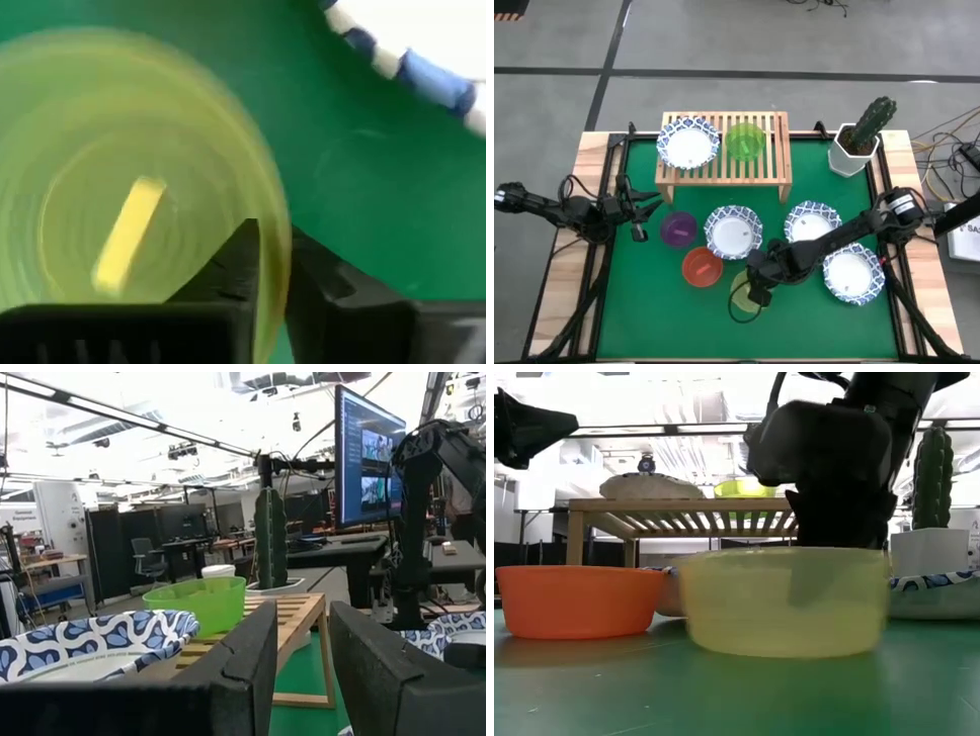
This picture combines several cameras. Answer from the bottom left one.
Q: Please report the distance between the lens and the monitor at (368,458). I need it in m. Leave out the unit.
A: 1.13
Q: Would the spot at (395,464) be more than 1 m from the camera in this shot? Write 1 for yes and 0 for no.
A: 0
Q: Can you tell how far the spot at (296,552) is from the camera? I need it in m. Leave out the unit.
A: 1.33
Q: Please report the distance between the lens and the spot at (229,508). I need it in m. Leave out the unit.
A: 5.57
